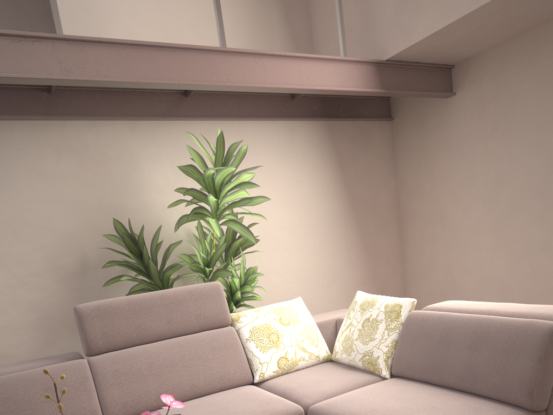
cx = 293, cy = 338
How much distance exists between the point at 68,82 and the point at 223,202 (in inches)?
40.0

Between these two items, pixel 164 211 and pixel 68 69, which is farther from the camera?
pixel 164 211

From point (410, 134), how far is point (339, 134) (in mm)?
623

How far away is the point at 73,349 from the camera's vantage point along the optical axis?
3235 millimetres

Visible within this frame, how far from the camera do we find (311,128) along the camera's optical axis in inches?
156

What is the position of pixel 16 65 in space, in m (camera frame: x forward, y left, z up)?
(2.32, 1.31, 1.29)

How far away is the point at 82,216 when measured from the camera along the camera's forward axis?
318 cm

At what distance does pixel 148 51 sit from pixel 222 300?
1.37 metres

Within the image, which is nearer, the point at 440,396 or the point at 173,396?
the point at 173,396

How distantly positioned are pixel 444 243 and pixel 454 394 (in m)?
2.37

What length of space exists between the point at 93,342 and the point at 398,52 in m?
2.69

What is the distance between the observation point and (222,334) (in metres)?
2.69

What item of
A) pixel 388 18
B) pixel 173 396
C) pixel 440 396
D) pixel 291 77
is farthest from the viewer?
pixel 388 18

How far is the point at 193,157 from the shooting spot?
2.86 meters

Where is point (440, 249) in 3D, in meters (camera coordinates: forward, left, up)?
(4.19, -1.26, 0.76)

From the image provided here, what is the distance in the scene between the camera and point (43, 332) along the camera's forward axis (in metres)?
3.13

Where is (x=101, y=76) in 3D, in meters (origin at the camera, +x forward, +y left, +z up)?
(2.51, 0.98, 1.34)

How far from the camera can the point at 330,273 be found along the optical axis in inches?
166

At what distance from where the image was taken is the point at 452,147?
12.7 feet

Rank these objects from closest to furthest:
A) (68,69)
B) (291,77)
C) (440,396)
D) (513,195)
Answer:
(440,396)
(68,69)
(291,77)
(513,195)

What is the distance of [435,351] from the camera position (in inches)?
88.4

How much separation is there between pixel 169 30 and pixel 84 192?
52.1 inches

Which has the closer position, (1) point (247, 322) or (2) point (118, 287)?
(1) point (247, 322)
